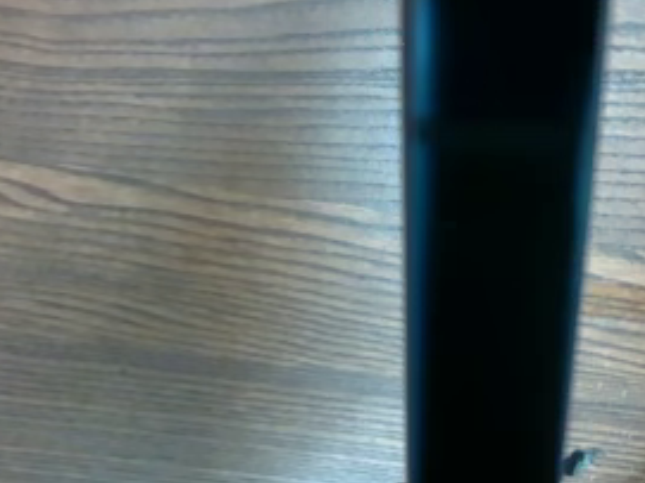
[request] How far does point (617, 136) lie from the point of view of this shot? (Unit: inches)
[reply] Around 13.2 in.
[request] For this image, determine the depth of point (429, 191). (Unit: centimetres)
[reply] 4.4 cm, roughly.
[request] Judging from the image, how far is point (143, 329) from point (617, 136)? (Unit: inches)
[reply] Straight line: 8.8 in.
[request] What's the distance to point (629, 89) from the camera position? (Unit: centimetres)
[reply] Somewhere near 33.2 cm.
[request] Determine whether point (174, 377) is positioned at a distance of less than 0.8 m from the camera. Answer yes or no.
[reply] yes
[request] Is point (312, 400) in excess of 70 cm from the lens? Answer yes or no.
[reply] no
